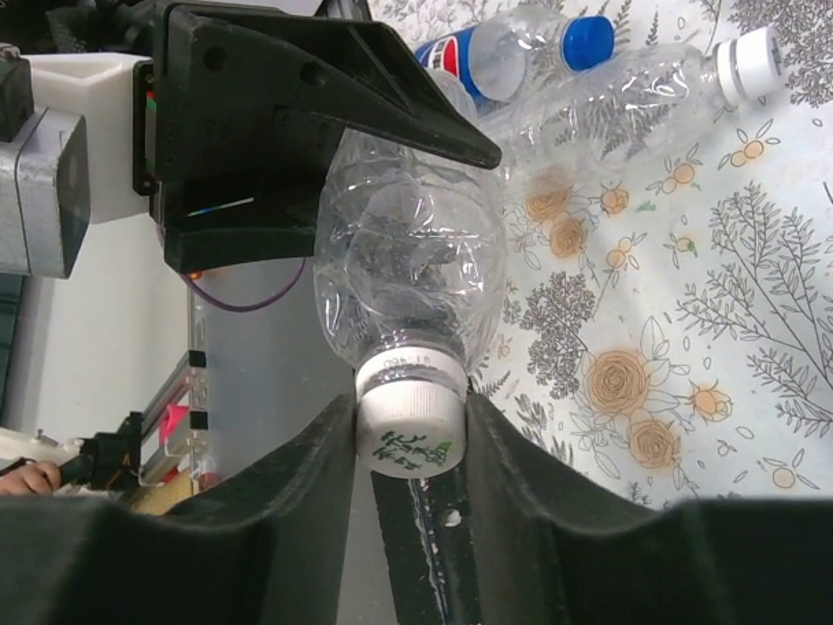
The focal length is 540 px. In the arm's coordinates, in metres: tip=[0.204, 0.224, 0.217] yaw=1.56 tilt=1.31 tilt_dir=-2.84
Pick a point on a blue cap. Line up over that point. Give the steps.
Blue cap: pixel (588, 40)
Going straight down, the gripper lands at: (412, 404)
Offset right in the picture: about -0.014 m, ignoring height (the point only appears right of the landing spot because of the viewpoint)
Offset up in the picture: about 0.243 m
Picture right, in the arm's axes = (cos(yaw), sin(yaw)) = (cos(1.56), sin(1.56)) = (0.011, 1.000)
Picture up, in the arm's axes = (-sin(yaw), cos(yaw)) = (-1.000, 0.011)
Move = offset right * picture right + offset up * picture up = -0.014 * (0.011, 1.000) + 0.243 * (-1.000, 0.011) = (-0.243, -0.011) m
Goal = tip + move = (0.204, 0.224) + (-0.243, -0.011) = (-0.039, 0.213) m
Distance to move = sqrt((-0.243)^2 + (-0.011)^2) = 0.243 m
Lined up before moving (within 0.02 m)? 0.243 >= 0.02, so no
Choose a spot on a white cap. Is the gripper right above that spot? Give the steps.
White cap: pixel (750, 60)
Going straight down, the gripper lands at: (412, 404)
Offset right in the picture: about 0.064 m
Offset up in the picture: about 0.170 m
Picture right, in the arm's axes = (cos(yaw), sin(yaw)) = (cos(1.56), sin(1.56)) = (0.011, 1.000)
Picture up, in the arm's axes = (-sin(yaw), cos(yaw)) = (-1.000, 0.011)
Move = offset right * picture right + offset up * picture up = 0.064 * (0.011, 1.000) + 0.170 * (-1.000, 0.011) = (-0.169, 0.066) m
Goal = tip + move = (0.204, 0.224) + (-0.169, 0.066) = (0.035, 0.290) m
Distance to move = sqrt((-0.169)^2 + 0.066^2) = 0.181 m
Lined up (within 0.02 m)? 0.181 >= 0.02, so no
